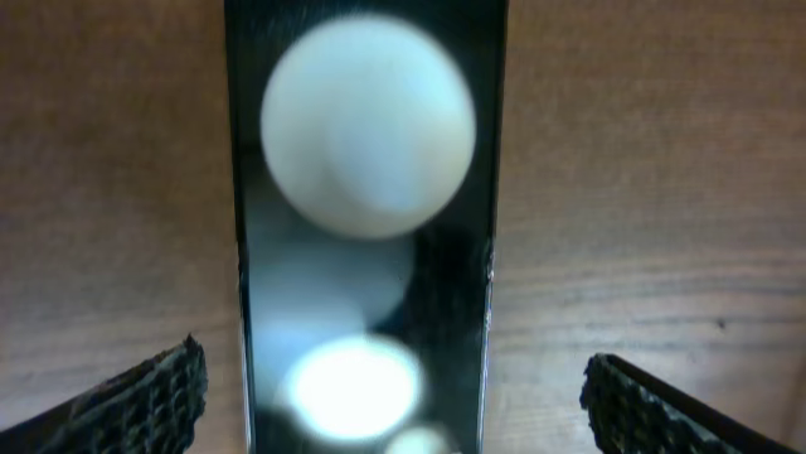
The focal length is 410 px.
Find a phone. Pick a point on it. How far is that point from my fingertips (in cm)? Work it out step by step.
Where the fingertips would meet: at (400, 373), depth ~ 9.5 cm
Phone: at (412, 278), depth ~ 12.3 cm
Ahead = object depth - fingertip depth = 12.3 - 9.5 = 2.8 cm
Right of the fingertips ~ 0.3 cm
Down from the fingertips ~ -1.9 cm
Distance = sqrt(ahead**2 + right**2 + down**2) = sqrt(2.8**2 + 0.3**2 + (-1.9)**2) = 3.4 cm
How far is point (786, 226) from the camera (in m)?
0.14
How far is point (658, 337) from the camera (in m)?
0.14
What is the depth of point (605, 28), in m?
0.12
